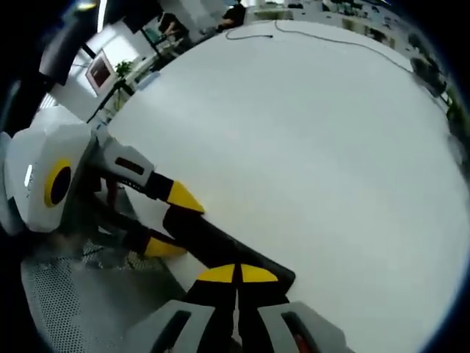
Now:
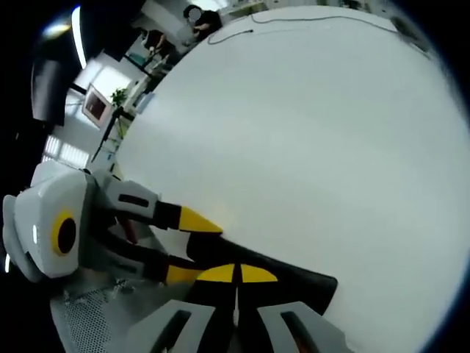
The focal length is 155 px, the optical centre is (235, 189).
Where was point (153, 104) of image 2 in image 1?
[156, 83]
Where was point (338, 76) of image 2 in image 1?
[340, 96]
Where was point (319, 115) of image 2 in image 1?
[312, 125]
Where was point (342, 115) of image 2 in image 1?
[334, 130]
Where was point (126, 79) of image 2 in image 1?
[135, 52]
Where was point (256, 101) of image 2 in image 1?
[258, 101]
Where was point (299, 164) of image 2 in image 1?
[285, 164]
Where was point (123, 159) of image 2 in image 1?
[116, 130]
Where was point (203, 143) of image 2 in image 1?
[199, 129]
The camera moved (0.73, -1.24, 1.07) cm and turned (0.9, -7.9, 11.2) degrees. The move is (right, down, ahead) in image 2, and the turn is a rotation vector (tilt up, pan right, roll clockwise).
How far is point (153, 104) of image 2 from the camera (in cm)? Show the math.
Match in image 1: (156, 83)
Lens distortion: too large to triangulate
Depth ≈ 46.7 cm
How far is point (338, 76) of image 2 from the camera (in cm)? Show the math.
Match in image 1: (340, 96)
Lens distortion: too large to triangulate
Depth ≈ 13.6 cm
